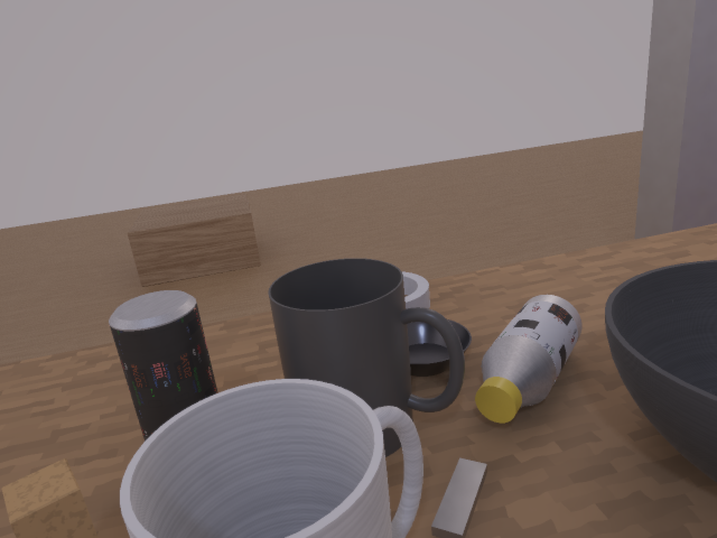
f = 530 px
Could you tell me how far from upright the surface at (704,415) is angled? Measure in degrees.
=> roughly 9 degrees
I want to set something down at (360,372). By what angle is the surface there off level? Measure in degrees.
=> roughly 90 degrees
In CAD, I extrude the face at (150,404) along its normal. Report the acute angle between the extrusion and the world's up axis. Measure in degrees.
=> roughly 90 degrees
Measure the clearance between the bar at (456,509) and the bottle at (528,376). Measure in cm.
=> roughly 3.8 cm
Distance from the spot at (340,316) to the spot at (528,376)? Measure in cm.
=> roughly 15.2 cm
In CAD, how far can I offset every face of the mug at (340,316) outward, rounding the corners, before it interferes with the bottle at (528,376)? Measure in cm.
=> roughly 1.8 cm
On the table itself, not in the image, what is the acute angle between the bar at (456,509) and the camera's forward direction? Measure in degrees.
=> roughly 28 degrees
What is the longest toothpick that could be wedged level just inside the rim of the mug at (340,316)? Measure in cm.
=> roughly 9.2 cm
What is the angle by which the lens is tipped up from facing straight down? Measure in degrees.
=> roughly 70 degrees
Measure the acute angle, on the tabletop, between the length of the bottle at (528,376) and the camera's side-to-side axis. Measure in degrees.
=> roughly 56 degrees
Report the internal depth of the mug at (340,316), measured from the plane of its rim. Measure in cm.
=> roughly 11.9 cm
